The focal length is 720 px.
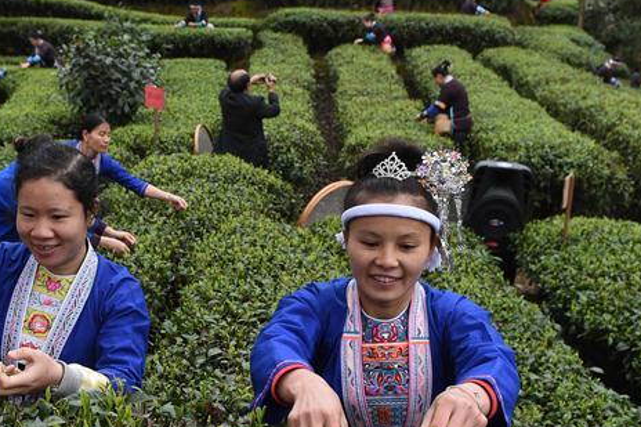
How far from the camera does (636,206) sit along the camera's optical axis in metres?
9.88

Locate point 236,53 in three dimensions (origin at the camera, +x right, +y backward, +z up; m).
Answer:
(-2.26, -19.32, 4.22)

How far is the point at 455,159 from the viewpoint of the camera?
21.7 ft

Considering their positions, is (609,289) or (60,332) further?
(609,289)

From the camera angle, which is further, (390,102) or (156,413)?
(390,102)

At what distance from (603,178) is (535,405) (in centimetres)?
588

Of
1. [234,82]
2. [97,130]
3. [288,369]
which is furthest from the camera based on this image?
[234,82]

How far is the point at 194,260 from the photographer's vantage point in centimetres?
582

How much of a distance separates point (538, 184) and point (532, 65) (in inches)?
317

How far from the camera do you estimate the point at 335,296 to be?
2.64 m

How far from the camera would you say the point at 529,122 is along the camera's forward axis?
10925 millimetres

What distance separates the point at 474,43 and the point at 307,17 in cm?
470

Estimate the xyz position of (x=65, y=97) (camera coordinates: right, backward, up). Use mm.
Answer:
(-4324, -11962, 1967)

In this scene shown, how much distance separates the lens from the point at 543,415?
4249 mm

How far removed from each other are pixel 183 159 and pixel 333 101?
734cm

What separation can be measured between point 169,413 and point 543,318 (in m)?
4.15

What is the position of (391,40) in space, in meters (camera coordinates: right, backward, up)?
(1.85, -20.33, 4.65)

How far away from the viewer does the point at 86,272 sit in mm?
2820

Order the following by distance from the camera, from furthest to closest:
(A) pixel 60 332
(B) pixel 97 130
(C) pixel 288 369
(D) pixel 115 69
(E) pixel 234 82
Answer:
(D) pixel 115 69
(E) pixel 234 82
(B) pixel 97 130
(A) pixel 60 332
(C) pixel 288 369

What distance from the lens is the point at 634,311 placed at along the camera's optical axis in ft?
19.6

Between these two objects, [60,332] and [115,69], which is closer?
[60,332]

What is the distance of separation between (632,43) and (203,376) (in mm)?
29074

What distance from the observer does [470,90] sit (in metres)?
13.7
